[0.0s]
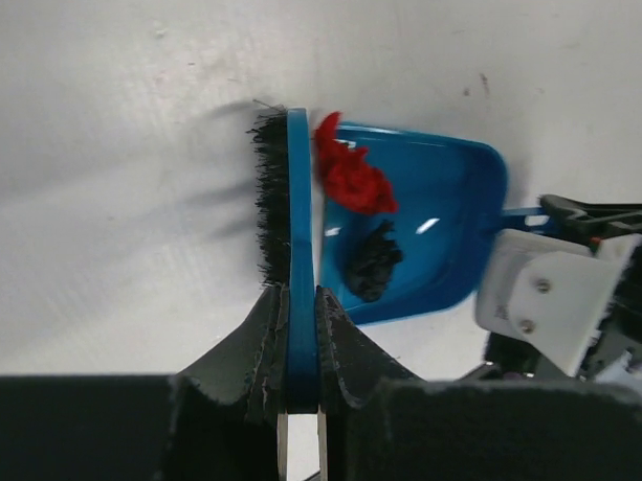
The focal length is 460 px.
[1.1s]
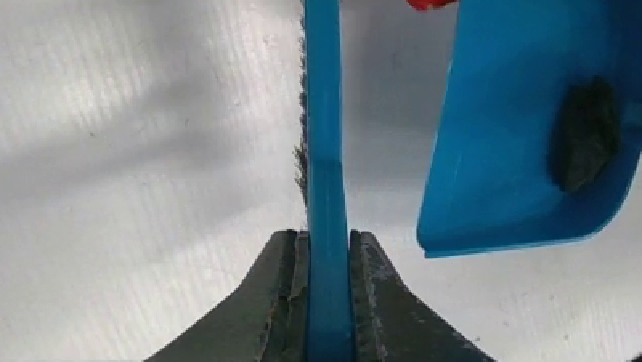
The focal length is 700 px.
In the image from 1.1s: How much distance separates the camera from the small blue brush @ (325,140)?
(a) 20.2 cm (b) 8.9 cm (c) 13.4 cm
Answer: (c) 13.4 cm
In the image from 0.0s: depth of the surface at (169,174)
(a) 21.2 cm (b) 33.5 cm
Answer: (a) 21.2 cm
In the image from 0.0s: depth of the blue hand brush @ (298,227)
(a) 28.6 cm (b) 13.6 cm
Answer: (b) 13.6 cm
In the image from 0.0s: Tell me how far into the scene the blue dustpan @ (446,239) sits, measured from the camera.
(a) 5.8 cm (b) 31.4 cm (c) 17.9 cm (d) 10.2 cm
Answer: (b) 31.4 cm
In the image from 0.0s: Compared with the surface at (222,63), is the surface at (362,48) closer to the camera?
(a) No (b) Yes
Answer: (a) No
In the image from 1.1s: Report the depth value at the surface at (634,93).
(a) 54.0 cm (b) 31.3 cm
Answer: (b) 31.3 cm
